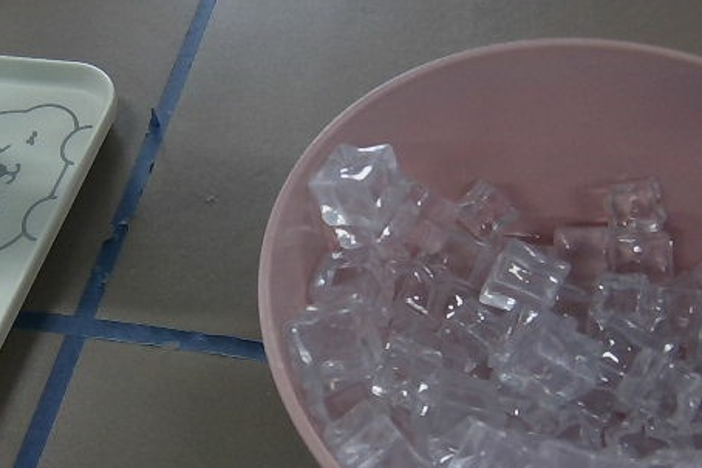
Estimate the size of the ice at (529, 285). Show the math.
Actual span ≈ 2.4 cm
Edge pixels: (493, 267), (554, 298)
Span in the image = √((554 - 493)² + (298 - 267)²) = 68 px
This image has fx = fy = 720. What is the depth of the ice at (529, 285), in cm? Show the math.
Depth = focal length × actual span / span in the image = 720 × 2.4 / 68 = 25.4 cm
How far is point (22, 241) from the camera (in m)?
0.353
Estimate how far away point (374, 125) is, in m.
0.255
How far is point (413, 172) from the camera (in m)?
0.275
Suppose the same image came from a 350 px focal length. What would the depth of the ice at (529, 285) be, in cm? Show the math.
Depth = focal length × actual span / span in the image = 350 × 2.4 / 68 = 12.4 cm
